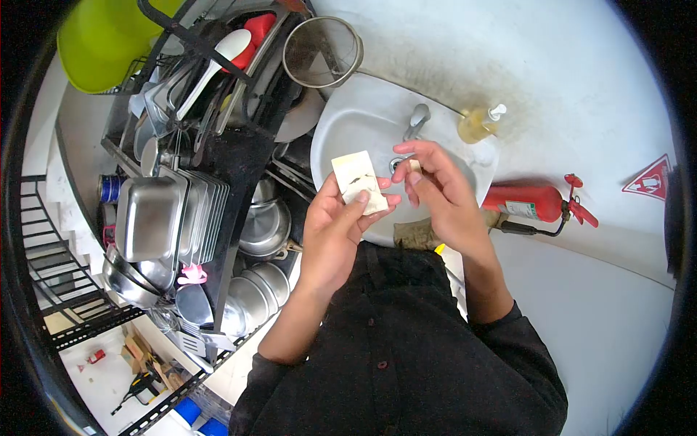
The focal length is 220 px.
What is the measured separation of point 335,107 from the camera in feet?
1.895

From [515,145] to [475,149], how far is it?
0.477 feet

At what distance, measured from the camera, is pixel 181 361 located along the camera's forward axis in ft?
6.526

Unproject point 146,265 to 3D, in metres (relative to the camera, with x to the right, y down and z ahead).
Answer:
(-0.510, 0.114, 0.409)

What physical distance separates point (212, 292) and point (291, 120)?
2.328ft

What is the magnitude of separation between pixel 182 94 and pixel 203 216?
23.9 centimetres

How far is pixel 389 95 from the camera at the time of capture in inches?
22.18

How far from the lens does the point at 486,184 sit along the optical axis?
0.517 metres

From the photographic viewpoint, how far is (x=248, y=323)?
0.709 m

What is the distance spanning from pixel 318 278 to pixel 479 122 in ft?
1.624

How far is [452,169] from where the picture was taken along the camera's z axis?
19.9cm

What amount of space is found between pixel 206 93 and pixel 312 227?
307 mm

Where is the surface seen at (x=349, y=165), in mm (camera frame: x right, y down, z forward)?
(8, -60, 230)

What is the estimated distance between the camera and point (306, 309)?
0.248 m

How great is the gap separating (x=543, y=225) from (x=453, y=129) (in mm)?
414

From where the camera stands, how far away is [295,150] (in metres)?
0.892

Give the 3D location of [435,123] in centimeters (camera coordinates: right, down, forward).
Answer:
(25.8, -27.0, 53.1)

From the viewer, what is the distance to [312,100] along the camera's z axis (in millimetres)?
779
